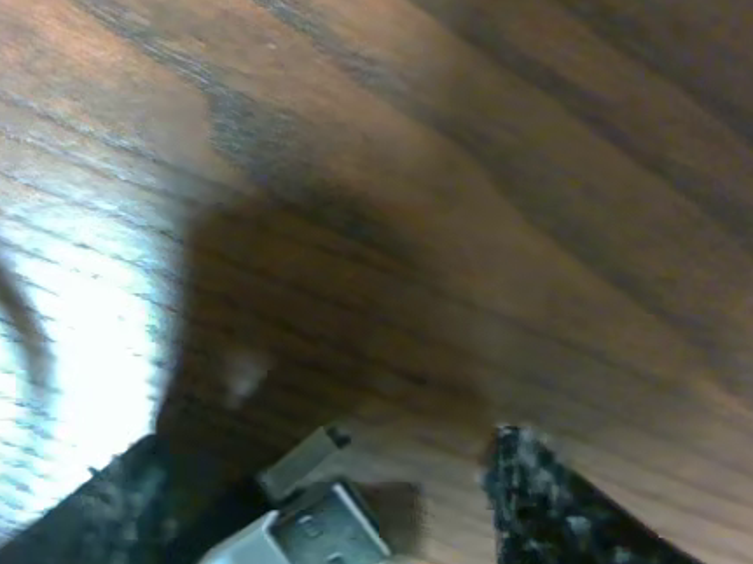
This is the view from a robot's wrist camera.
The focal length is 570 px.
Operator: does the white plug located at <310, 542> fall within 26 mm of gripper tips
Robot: yes
